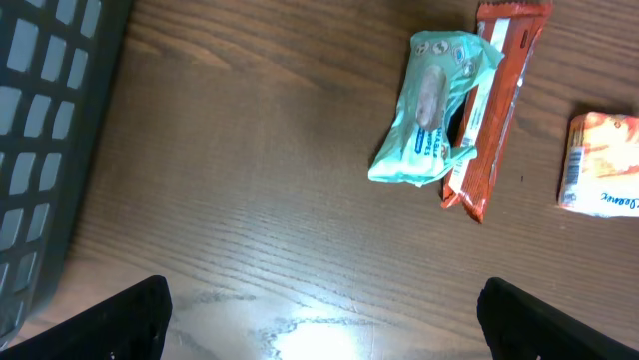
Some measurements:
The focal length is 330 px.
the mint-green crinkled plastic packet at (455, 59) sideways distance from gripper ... 9.2 centimetres right
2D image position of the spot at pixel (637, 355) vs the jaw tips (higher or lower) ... lower
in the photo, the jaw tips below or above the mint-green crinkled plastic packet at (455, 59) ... below
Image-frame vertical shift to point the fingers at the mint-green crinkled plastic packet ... up
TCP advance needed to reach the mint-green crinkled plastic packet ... 16.4 centimetres
